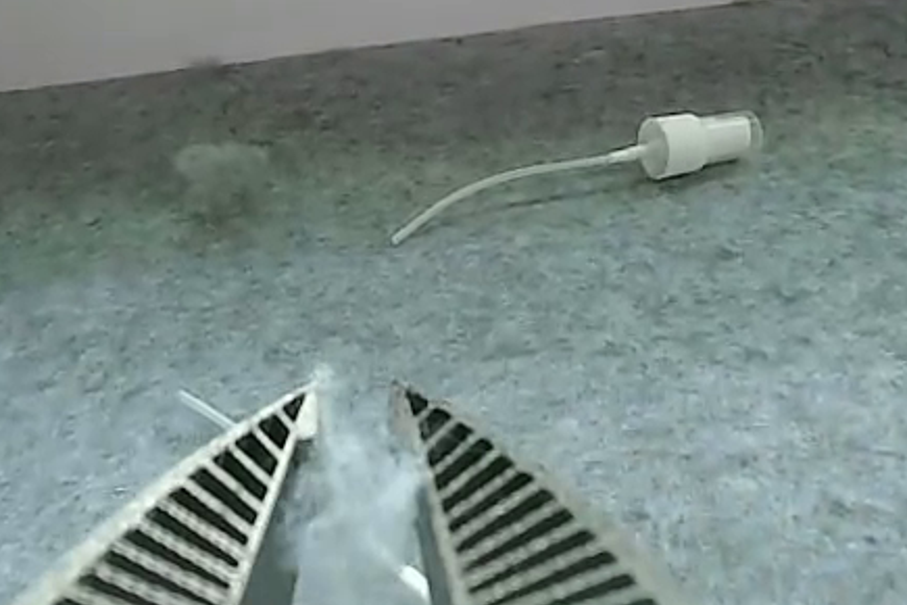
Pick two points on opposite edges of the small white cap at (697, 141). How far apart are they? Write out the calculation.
Physical size ≈ 4.6 cm
Edge pixels: (645, 149), (761, 133)
Size in pixels = √((761 − 645)² + (149 − 133)²) = 117 px
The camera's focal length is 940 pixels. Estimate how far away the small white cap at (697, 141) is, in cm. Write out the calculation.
Depth = focal length × physical size ÷ size in pixels = 940 × 4.6 ÷ 117 = 37.0 cm
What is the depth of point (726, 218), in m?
0.34
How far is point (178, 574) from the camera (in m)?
0.10
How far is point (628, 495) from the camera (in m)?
0.25
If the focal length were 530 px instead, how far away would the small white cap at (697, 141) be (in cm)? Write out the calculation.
Depth = focal length × physical size ÷ size in pixels = 530 × 4.6 ÷ 117 = 20.8 cm
